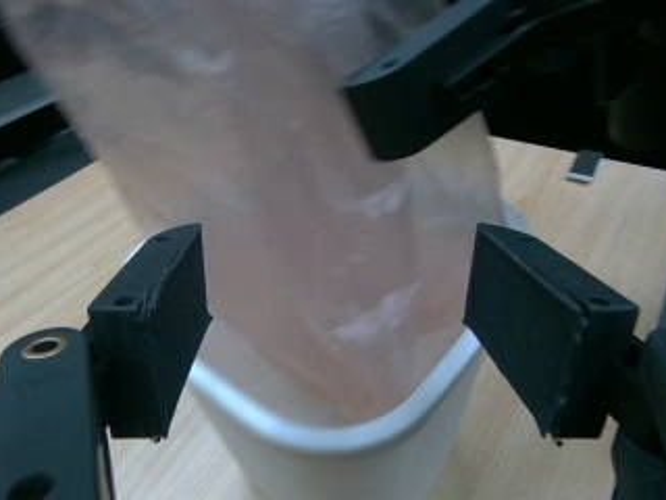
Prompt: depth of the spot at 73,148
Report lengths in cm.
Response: 199.7 centimetres or so.

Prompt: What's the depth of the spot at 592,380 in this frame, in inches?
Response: It's 3.0 inches away.

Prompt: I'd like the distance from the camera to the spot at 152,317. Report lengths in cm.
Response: Close to 7.0 centimetres.

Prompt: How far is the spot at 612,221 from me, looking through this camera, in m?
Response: About 0.400 metres from the camera.

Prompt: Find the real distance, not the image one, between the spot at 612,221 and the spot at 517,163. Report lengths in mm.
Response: Around 112 millimetres, point to point.

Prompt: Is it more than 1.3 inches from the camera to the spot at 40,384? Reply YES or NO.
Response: YES

